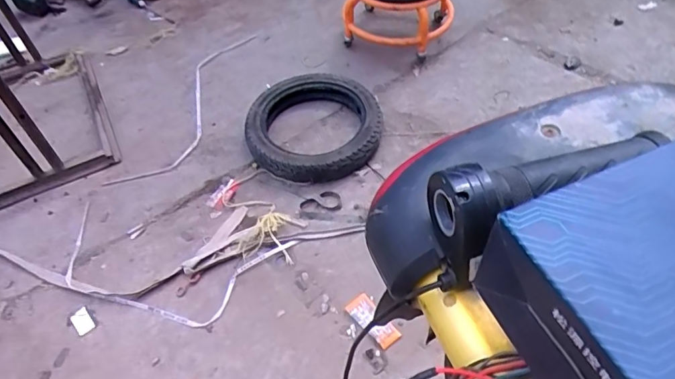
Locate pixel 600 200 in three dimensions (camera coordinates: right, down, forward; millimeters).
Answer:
(99, 4, 178)

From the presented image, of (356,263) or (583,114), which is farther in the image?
(356,263)

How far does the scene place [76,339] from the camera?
887 millimetres

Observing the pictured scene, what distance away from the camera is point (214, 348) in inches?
34.14

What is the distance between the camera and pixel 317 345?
2.844 ft

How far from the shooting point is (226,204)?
108.3 cm

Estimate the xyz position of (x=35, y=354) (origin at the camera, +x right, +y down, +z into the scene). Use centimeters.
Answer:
(-56.3, 30.7, 87.8)

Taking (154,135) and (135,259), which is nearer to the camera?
(135,259)

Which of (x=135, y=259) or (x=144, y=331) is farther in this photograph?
(x=135, y=259)

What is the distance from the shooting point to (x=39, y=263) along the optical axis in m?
0.97

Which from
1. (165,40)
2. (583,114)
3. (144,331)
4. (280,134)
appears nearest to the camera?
(583,114)

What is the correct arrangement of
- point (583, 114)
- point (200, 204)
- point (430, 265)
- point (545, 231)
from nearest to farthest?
1. point (545, 231)
2. point (430, 265)
3. point (583, 114)
4. point (200, 204)

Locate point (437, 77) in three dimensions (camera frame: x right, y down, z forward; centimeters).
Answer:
(28.2, -31.8, 134.0)

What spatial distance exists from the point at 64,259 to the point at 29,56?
628 mm

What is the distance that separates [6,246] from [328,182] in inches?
27.29

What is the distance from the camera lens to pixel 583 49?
1.36m

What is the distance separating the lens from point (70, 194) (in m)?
1.07

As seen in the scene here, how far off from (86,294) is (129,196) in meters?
0.24

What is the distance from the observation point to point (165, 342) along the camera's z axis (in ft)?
2.85

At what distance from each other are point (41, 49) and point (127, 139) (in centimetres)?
50.7

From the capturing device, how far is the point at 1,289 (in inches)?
37.12

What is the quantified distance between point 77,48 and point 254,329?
0.95 metres

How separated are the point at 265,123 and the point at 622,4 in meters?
1.15
